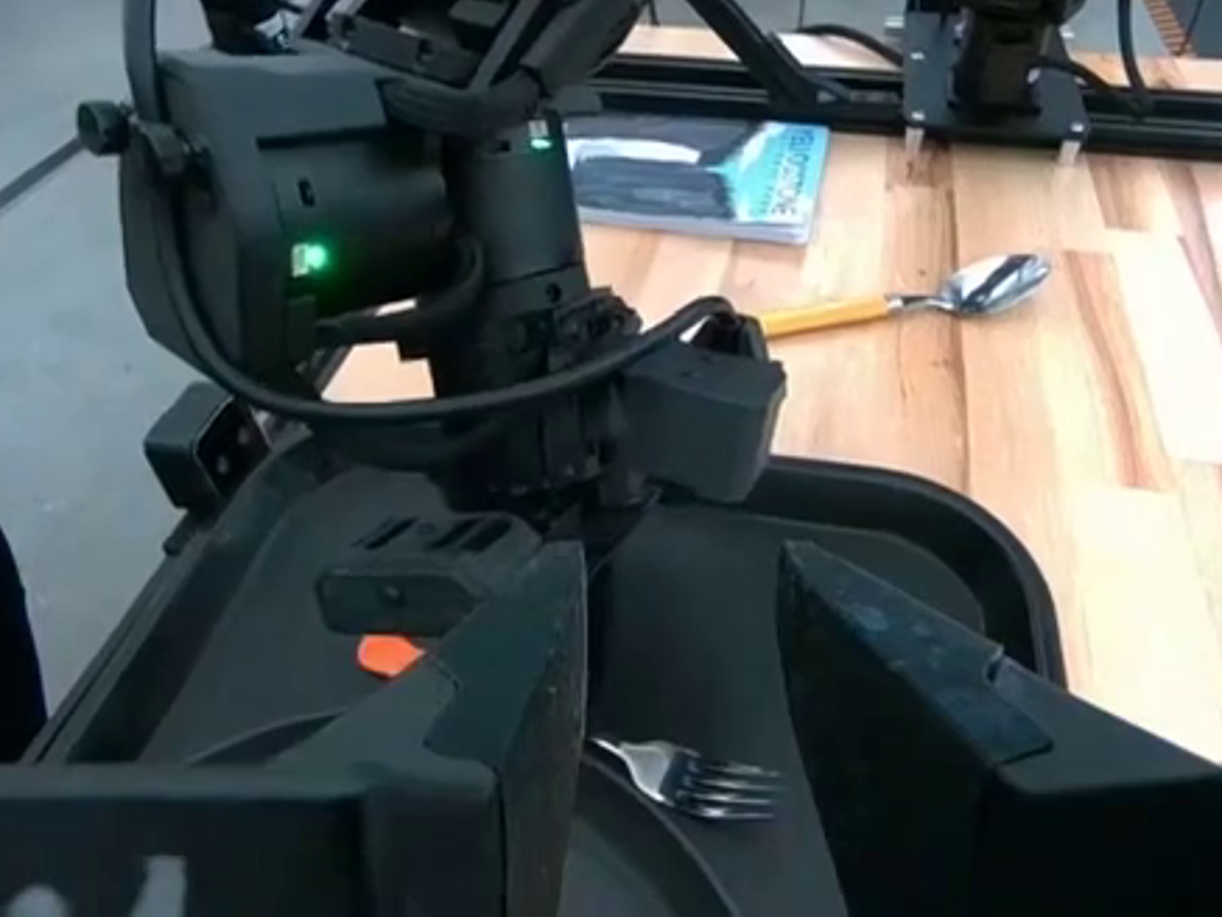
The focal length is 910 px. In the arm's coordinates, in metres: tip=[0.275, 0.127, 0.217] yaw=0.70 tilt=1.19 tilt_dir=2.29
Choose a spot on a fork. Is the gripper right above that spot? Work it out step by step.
Fork: pixel (714, 789)
Going straight down, the gripper lands: below the image
Offset right in the image ≈ 0.020 m
Offset up in the image ≈ 0.080 m
Image right, in the arm's axes = (cos(yaw), sin(yaw)) = (cos(0.70), sin(0.70)) = (0.765, 0.644)
Image up, in the arm's axes = (-sin(yaw), cos(yaw)) = (-0.644, 0.765)
Move = offset right × image right + offset up × image up = 0.020 × (0.765, 0.644) + 0.080 × (-0.644, 0.765) = (-0.036, 0.074) m
New position = tip + move = (0.275, 0.127) + (-0.036, 0.074) = (0.239, 0.201) m
Length of the move = √((-0.036)² + 0.074²) = 0.082 m
Lined up (within 0.02 m)? 0.082 ≥ 0.02, so no
